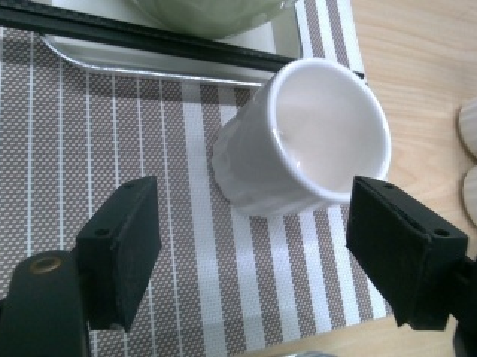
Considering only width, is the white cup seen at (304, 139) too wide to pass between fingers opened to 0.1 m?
No.

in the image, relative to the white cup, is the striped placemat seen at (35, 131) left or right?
Left.

